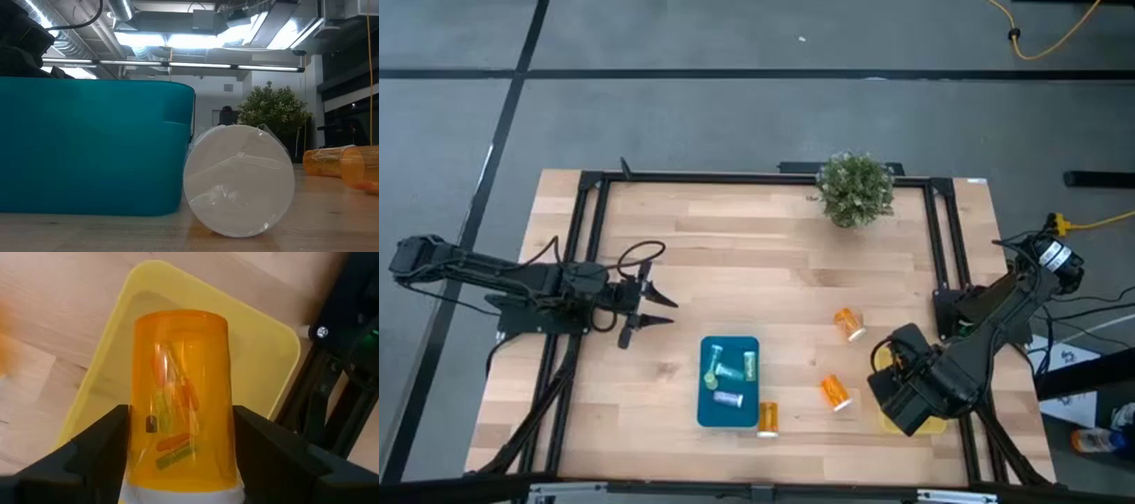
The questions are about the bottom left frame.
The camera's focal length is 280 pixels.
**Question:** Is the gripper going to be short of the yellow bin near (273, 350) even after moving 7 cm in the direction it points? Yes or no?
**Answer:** yes

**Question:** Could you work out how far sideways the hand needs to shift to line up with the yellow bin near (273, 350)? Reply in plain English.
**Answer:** 9.4 cm to the right, approximately.

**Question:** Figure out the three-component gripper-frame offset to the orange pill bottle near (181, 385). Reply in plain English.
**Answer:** About 0.2 cm to the left, 1.9 cm up and 1.3 cm back.

